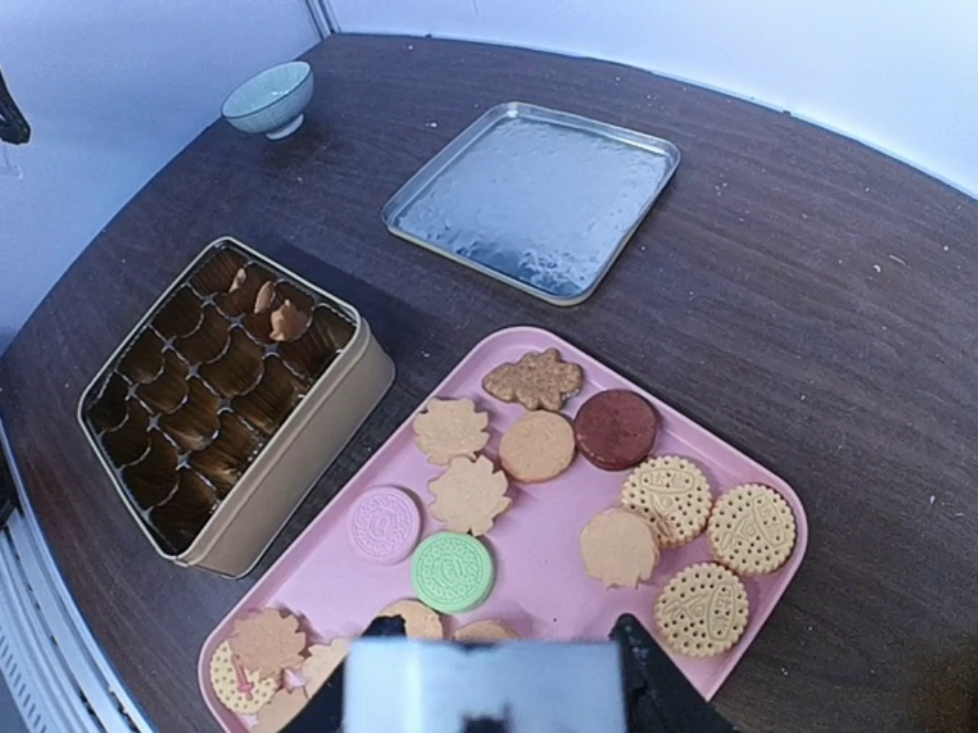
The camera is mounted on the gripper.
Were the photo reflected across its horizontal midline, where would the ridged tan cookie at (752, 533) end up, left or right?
Right.

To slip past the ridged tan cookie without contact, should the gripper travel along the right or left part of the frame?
Left.

